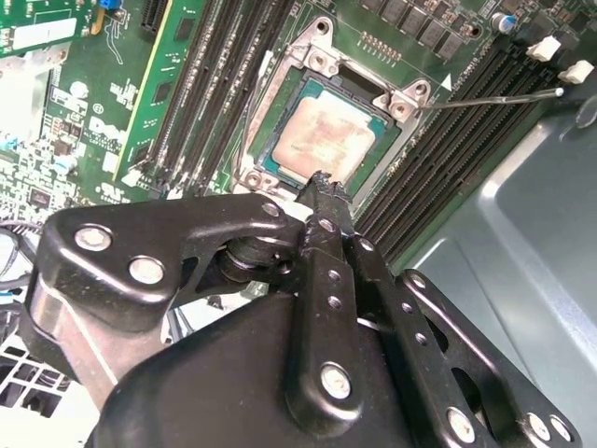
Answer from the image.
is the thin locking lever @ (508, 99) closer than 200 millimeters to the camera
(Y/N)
Y.
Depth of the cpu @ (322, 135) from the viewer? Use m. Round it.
It's 0.19 meters away.
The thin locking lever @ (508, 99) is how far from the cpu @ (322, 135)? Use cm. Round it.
Just about 8 centimeters.
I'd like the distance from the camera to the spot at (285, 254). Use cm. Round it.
Roughly 11 centimeters from the viewpoint.
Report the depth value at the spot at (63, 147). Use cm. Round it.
Close to 20 centimeters.
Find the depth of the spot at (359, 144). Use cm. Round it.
19 centimeters or so.
